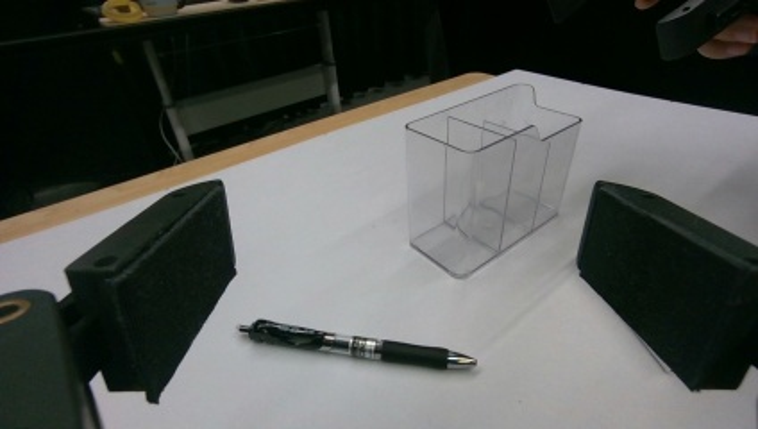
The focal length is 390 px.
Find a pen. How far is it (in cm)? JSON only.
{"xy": [269, 333], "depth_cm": 24.3}
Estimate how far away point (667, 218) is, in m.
0.067
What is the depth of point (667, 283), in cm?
6.8
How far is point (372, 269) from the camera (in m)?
0.300
